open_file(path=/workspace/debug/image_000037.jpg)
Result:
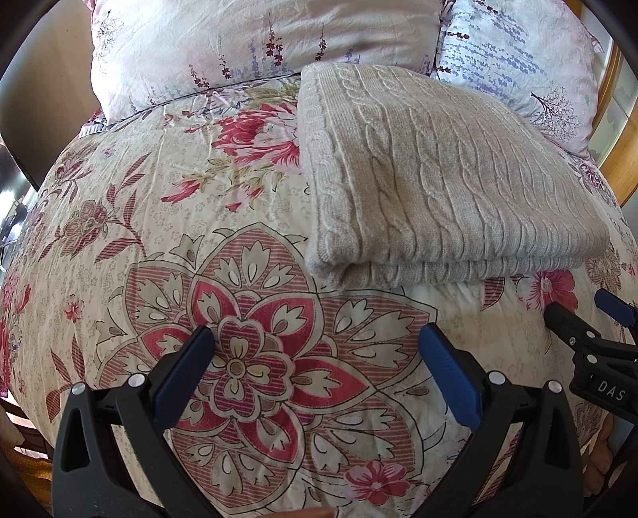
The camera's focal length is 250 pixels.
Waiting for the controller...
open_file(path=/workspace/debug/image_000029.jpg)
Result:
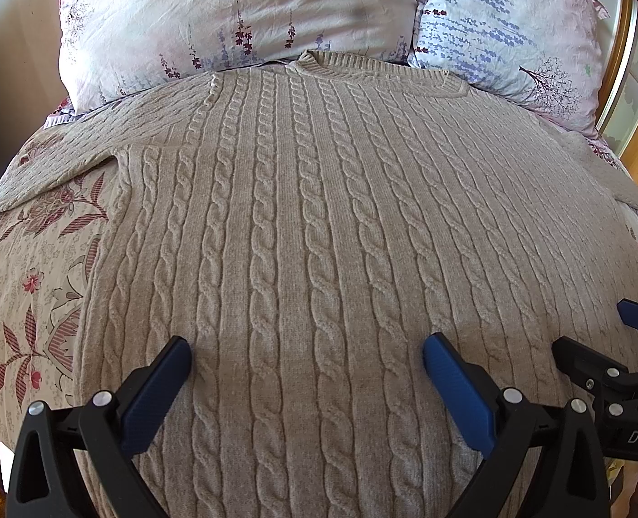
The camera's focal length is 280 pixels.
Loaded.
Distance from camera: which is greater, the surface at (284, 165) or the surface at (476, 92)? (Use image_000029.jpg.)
The surface at (476, 92)
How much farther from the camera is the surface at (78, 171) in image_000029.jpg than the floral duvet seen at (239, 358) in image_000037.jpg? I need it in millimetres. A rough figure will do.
75 millimetres
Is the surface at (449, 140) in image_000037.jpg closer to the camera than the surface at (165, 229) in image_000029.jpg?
Yes
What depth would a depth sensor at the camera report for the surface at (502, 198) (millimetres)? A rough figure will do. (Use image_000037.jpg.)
Approximately 110 millimetres
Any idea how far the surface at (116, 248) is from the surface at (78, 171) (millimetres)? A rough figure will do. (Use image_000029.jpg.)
Approximately 146 millimetres
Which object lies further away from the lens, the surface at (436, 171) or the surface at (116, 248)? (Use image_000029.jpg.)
The surface at (436, 171)
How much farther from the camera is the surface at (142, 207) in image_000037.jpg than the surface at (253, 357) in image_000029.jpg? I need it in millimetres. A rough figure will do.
53 millimetres
